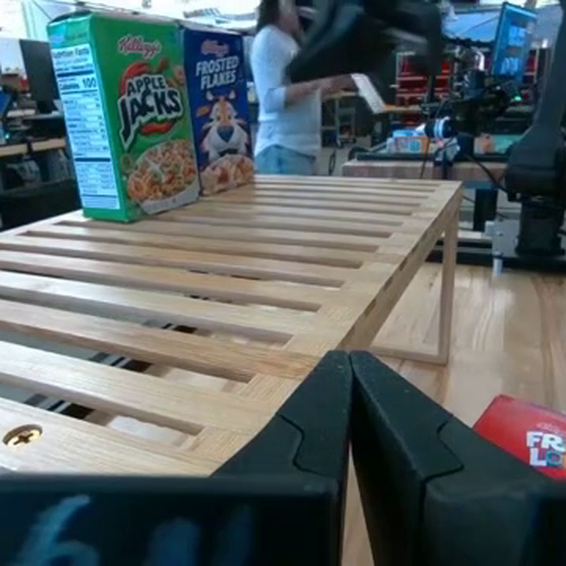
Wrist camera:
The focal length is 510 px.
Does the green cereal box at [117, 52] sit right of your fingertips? Nope
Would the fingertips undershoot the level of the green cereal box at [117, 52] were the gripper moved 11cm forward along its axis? Yep
